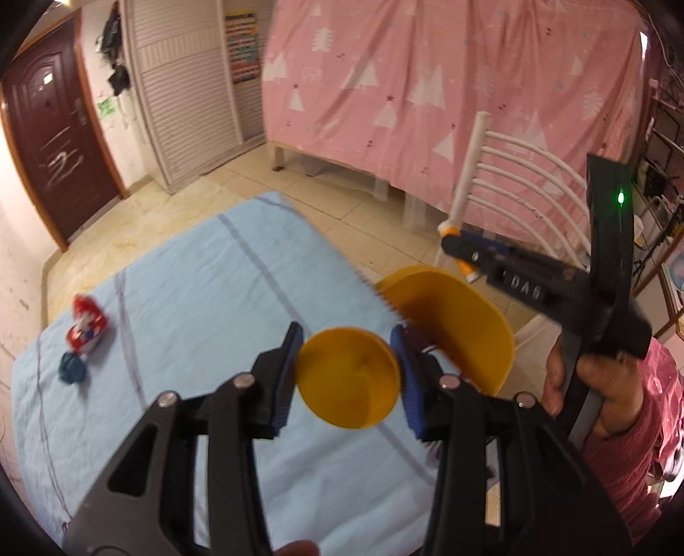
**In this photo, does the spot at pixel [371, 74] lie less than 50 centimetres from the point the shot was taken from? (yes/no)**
no

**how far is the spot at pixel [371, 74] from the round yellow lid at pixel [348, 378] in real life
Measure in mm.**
Roughly 1390 millimetres in a straight line.

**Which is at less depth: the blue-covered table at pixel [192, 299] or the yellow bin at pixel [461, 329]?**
It looks like the blue-covered table is nearer.

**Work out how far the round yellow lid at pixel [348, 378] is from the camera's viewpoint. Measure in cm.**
9.8 centimetres from the camera.

